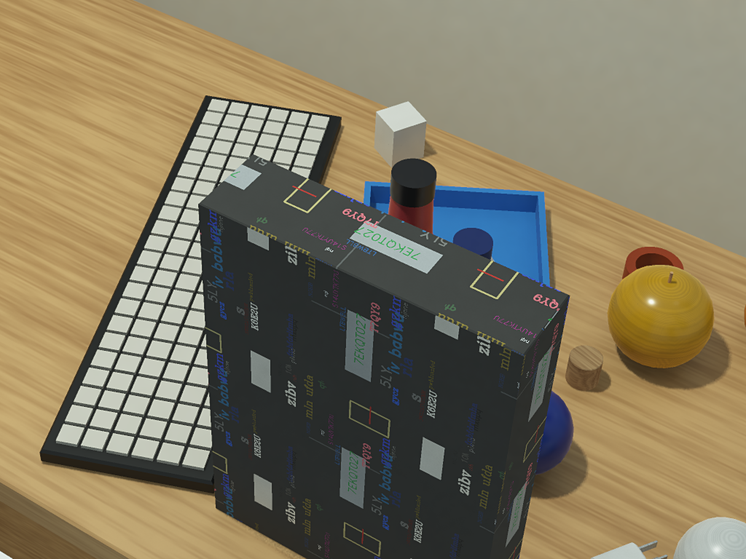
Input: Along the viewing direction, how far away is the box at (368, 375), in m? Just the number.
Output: 0.847
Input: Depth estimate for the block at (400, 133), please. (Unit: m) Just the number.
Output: 1.293
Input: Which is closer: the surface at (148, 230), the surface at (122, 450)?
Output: surface at (122, 450)
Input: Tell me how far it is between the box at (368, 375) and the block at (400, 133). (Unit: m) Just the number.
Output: 0.484
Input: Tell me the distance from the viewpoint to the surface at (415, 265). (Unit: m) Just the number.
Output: 0.808
